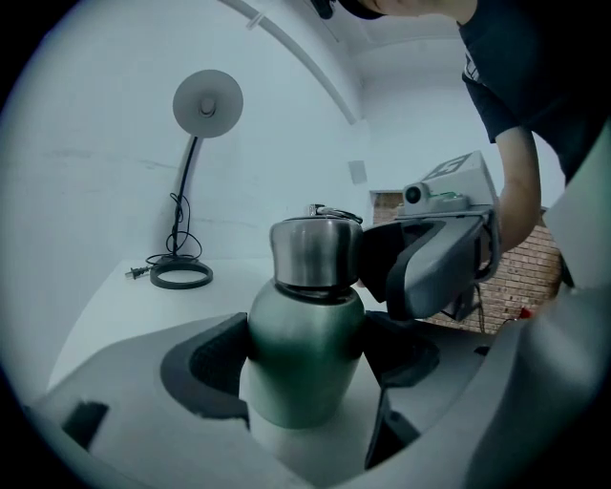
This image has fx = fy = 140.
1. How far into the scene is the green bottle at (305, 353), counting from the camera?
About 6.8 centimetres.
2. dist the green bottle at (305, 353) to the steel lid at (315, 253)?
Straight line: 5.6 centimetres.
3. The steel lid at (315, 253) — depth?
About 7.3 centimetres from the camera.
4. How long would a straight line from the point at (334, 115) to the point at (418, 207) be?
About 141.6 centimetres apart.
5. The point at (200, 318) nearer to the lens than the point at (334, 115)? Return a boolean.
True
